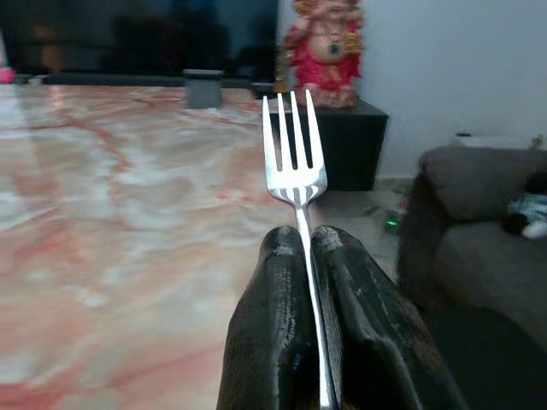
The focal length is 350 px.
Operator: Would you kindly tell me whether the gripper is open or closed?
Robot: The gripper is closed, with its black fingers together around the handle of the fork.
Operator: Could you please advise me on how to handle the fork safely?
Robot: Hold it by the handle and keep the pointed tines away from people.
Operator: What distance separates pixel (360, 271) from the camera? Use inches. Roughly is fine.
Robot: 3in
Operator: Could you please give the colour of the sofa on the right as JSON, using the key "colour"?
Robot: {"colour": "grey"}
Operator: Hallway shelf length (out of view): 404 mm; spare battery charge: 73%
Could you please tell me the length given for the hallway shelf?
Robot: 404 mm
